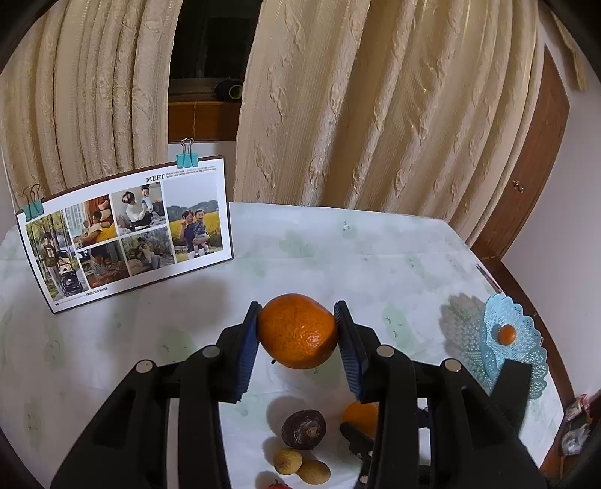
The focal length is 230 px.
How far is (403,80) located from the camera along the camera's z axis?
492 mm

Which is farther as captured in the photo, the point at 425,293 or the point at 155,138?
the point at 155,138

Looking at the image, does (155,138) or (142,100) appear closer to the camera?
(142,100)

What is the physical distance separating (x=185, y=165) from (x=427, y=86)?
2.113 ft

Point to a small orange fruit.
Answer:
(506, 334)

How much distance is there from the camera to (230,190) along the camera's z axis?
584mm

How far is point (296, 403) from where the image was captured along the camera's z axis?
0.192 meters

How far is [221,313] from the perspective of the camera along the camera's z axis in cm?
25.4

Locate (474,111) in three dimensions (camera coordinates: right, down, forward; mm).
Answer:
(651, -505, 548)

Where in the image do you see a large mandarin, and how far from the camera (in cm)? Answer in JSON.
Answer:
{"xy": [297, 331], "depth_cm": 9.5}

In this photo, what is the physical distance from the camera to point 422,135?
0.538 meters

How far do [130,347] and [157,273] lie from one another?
0.341 feet

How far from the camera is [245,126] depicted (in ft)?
1.523

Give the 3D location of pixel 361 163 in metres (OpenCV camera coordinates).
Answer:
(0.169, -0.228, 0.575)

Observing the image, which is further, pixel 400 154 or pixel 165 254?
pixel 400 154

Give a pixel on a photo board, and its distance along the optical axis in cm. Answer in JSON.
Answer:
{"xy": [124, 233], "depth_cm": 21.4}

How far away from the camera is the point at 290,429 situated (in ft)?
0.498

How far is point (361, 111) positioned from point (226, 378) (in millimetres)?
631

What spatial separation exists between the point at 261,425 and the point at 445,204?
0.984 meters

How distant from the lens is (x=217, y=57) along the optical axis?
491 mm
